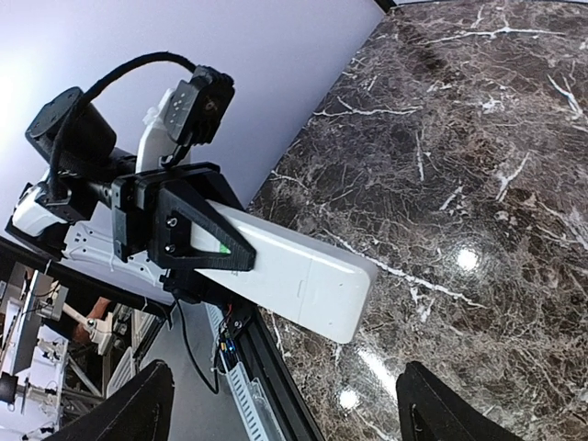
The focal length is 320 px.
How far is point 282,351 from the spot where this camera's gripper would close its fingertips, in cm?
37.9

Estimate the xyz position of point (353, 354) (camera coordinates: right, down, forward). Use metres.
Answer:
(0.082, 0.161, 0.353)

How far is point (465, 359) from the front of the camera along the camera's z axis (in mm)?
251

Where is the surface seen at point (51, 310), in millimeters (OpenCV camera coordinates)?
(-699, 266, 740)

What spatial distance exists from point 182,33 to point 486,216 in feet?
2.048

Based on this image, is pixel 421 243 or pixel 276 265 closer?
pixel 276 265

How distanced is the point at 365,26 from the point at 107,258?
76.6 cm

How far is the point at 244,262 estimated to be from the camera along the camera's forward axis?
0.196m

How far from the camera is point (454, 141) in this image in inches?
14.25

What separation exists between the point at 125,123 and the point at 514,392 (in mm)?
748

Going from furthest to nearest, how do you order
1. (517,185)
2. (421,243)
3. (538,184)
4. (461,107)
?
(461,107)
(421,243)
(517,185)
(538,184)

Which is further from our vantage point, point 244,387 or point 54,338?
point 54,338

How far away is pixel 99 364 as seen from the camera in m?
3.007

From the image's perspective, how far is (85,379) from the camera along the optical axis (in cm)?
273.3

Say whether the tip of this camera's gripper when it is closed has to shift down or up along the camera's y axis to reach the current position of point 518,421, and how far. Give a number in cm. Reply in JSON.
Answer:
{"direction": "down", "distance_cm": 12.2}

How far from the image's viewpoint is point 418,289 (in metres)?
0.326

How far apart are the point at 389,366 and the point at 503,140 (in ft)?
0.969

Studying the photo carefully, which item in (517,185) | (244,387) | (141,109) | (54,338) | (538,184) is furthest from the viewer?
(54,338)

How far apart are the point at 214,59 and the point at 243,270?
1.809 feet

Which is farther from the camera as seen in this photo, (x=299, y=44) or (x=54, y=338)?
(x=54, y=338)

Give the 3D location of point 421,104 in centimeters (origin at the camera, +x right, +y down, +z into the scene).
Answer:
(21.0, -18.0, 43.3)

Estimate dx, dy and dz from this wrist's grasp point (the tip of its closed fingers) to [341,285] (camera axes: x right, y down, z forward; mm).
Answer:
(30, -17, 76)

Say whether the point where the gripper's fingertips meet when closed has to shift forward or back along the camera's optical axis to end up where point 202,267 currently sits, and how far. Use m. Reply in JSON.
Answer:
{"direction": "forward", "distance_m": 0.117}

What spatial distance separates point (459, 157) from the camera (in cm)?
34.8

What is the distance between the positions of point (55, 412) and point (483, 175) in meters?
3.621

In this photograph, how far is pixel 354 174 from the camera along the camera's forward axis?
0.489 meters

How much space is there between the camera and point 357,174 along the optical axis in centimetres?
48.2
